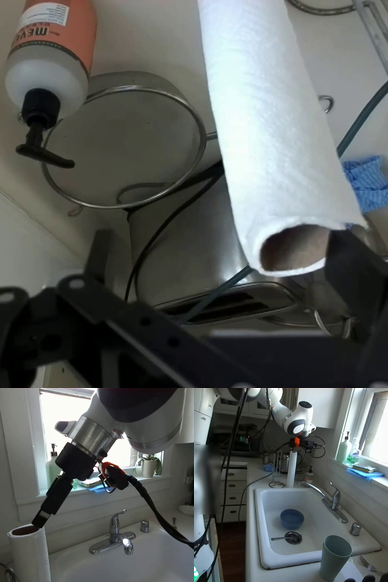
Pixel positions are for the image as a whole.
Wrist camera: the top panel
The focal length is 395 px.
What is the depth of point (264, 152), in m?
0.177
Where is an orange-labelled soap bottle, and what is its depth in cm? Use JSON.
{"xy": [52, 48], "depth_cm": 28.9}
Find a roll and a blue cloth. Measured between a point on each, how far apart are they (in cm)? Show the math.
Roll: at (278, 135), depth ≈ 17.9 cm
Blue cloth: at (372, 183), depth ≈ 53.1 cm
Gap in the image plane ≈ 24.2 cm
Depth gap = 53.1 - 17.9 = 35.2 cm
Straight-line distance = √(gap in the image plane² + depth gap²) = √(24.2² + 35.2²) = 42.7 cm
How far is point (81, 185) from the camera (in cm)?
52.5
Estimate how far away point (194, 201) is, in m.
0.539
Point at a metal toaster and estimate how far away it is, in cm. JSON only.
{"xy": [187, 236], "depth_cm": 52.7}
